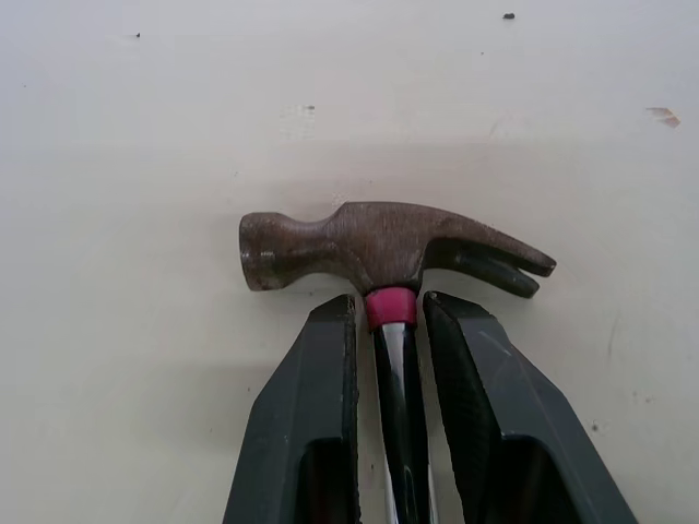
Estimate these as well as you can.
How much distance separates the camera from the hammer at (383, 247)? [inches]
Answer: roughly 3.8 in
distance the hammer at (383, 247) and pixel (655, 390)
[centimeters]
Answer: roughly 7.0 cm
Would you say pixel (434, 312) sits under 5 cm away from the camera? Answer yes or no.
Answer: no
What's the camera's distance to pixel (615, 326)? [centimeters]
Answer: roughly 10.4 cm
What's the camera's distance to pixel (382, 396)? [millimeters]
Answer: roughly 88 mm
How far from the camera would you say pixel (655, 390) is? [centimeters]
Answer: roughly 9.7 cm
